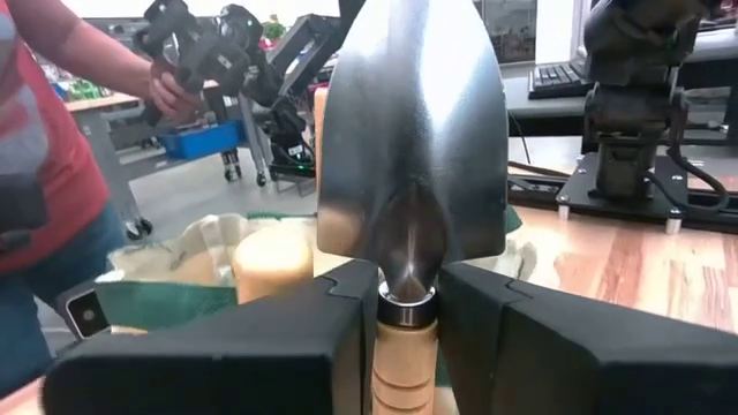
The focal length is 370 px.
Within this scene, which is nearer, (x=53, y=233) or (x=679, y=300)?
(x=679, y=300)

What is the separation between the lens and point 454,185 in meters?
0.10

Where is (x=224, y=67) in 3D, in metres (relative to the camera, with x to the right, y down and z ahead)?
(-0.238, -0.232, 0.611)

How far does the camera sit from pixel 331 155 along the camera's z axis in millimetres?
101

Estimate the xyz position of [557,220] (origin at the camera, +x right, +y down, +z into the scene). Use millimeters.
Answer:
(230, 15, 457)

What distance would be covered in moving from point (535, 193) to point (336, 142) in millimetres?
453

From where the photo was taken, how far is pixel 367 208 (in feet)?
0.33

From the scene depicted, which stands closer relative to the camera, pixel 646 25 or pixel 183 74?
pixel 646 25

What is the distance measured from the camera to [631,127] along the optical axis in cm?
39.8

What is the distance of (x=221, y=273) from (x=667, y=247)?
41.8 cm

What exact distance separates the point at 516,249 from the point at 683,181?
0.43m

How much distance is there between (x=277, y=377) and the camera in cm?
3.5

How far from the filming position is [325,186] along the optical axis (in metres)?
0.10

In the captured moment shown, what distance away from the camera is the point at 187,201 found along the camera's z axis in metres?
3.33

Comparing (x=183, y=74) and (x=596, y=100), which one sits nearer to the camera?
(x=596, y=100)

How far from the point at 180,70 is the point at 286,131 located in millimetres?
231

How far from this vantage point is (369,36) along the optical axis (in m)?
0.10
